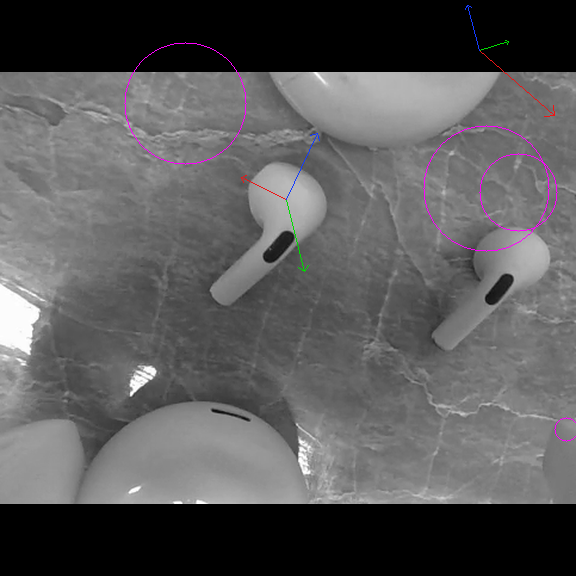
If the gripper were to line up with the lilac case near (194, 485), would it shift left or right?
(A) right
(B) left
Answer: B
